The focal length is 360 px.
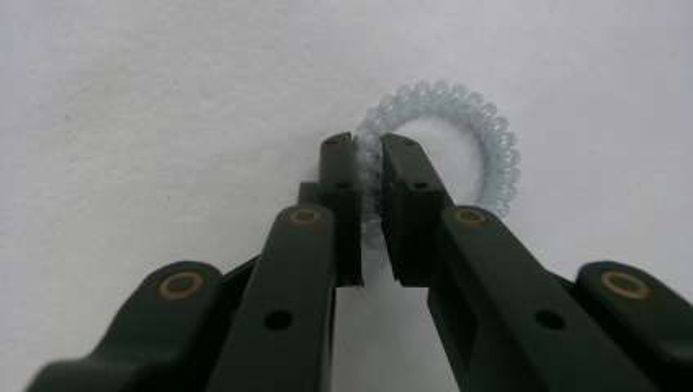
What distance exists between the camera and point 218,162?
0.346ft

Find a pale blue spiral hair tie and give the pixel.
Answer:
(481,138)

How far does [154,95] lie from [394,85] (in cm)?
7.1

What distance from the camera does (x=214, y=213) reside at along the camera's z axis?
0.350 feet

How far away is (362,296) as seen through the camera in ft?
0.369

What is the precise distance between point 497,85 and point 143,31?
106mm

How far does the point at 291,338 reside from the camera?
5.0cm

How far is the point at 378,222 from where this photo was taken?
0.334ft

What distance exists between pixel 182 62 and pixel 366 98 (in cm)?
5.5

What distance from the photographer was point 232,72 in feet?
0.339

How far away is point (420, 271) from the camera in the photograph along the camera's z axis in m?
0.090

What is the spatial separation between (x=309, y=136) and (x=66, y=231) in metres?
0.077

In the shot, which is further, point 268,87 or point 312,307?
point 268,87

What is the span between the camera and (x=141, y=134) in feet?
0.338

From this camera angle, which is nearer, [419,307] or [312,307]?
[312,307]

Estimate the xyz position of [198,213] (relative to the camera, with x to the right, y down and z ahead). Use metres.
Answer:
(-0.044, 0.005, 0.106)

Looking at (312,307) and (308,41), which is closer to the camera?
(312,307)

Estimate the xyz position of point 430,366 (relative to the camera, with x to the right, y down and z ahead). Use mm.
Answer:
(28, 57, 117)
